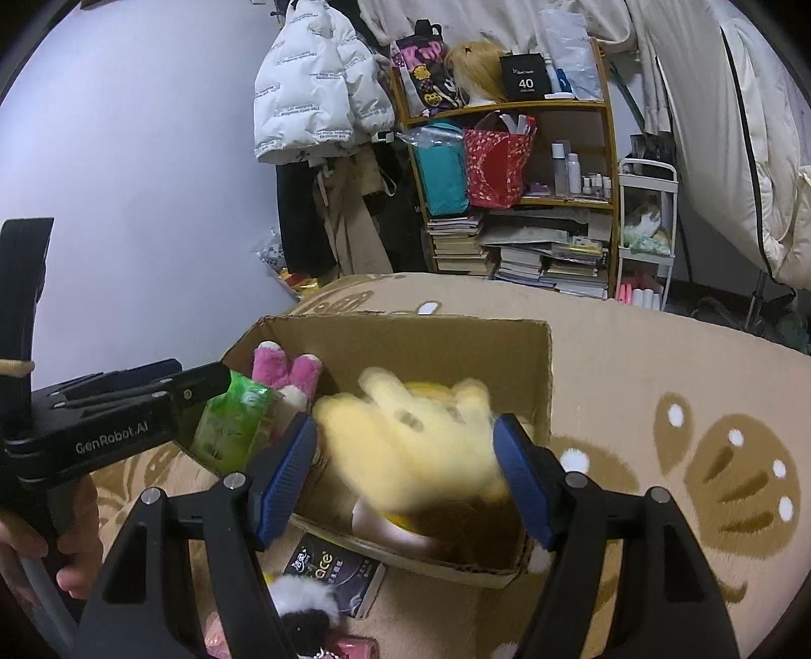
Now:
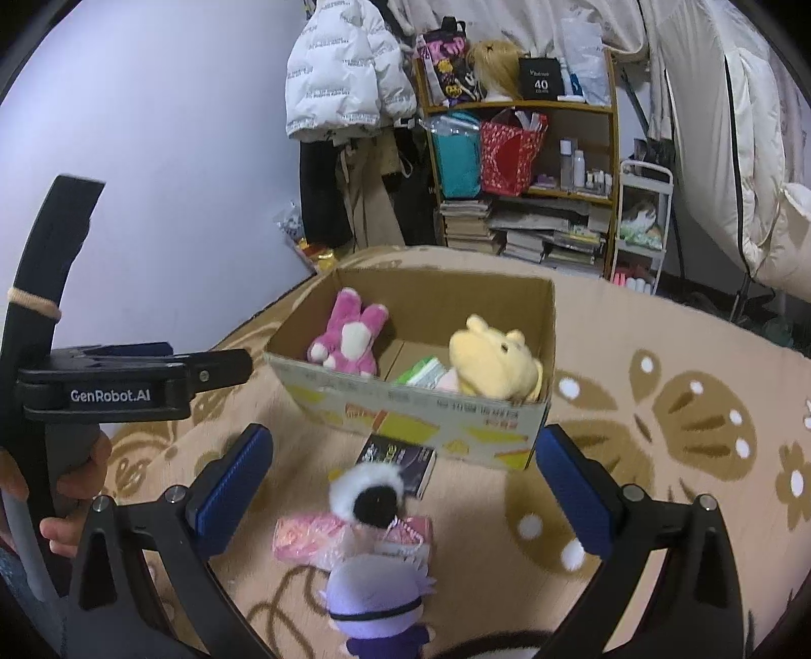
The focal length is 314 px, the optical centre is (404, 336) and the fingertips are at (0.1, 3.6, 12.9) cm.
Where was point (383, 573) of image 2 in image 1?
out of view
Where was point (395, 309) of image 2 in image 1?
[335, 365]
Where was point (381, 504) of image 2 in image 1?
[302, 633]
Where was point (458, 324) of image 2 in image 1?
[419, 383]
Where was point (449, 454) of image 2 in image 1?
[402, 564]
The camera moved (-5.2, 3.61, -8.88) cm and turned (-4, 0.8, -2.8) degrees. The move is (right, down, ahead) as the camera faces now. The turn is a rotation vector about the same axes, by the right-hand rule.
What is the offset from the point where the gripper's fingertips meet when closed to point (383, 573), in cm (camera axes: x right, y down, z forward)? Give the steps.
Same point in image 1: out of view, so can't triangulate
Estimated depth ≈ 16.7 cm
Right of the camera ≈ -1.4 cm
Down from the camera ≈ 16.0 cm
From the fingertips = (right, down, depth) - fingertips = (-1.4, 16.0, 16.7) - (0.1, 3.6, 12.9) = (-1.5, 12.4, 3.8) cm
Would closing now pinch that exact spot? no
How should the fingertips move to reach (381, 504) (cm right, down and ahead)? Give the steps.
Same point in image 1: (302, 633)
Lens distortion: too large to triangulate
Estimated depth ≈ 21.1 cm
Right of the camera ≈ -1.7 cm
Down from the camera ≈ 12.6 cm
From the fingertips = (right, down, depth) - fingertips = (-1.7, 12.6, 21.1) - (0.1, 3.6, 12.9) = (-1.8, 9.0, 8.2) cm
Would closing now pinch that exact spot? no
